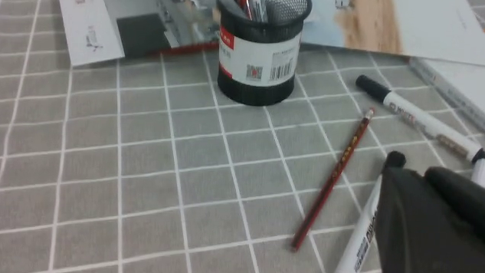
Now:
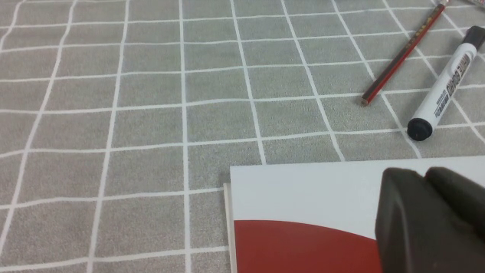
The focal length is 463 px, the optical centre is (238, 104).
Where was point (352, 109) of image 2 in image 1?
[282, 256]
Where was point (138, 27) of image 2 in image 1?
[75, 156]
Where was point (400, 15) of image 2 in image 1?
[329, 131]
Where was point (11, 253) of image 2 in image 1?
out of view
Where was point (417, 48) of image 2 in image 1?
[343, 174]
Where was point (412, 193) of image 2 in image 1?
on the gripper
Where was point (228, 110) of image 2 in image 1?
[164, 266]
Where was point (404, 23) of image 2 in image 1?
[333, 141]
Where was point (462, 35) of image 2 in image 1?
[384, 155]
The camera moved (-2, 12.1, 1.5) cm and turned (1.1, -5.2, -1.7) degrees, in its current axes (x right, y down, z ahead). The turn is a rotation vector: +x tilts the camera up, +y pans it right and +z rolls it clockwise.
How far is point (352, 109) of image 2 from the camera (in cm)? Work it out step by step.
Match in image 1: (282, 256)
Lens distortion: small
Corrected for the turn = (282, 256) rotated by (-1.1, 5.2, 1.7) degrees = (321, 270)
Shift in y = 270 - 109 = 161 px
Pixels from centre = 270 - 104 = 166 px
Depth = (focal length × move down - pixels from centre × move ahead) / shift = (463 × 12.1 - 166 × 1.5) / 161 = (5602.3 - 249) / 161 = 5353.3 / 161 = 33.3 cm
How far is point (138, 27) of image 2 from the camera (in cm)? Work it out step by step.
Match in image 1: (75, 156)
Lens distortion: small
Corrected for the turn = (75, 156) rotated by (-1.1, 5.2, 1.7) degrees = (119, 159)
Shift in y = 159 - 27 = 132 px
Pixels from centre = 159 - 104 = 55 px
Depth = (focal length × move down - pixels from centre × move ahead) / shift = (463 × 12.1 - 55 × 1.5) / 132 = (5602.3 - 82.5) / 132 = 5519.8 / 132 = 41.8 cm
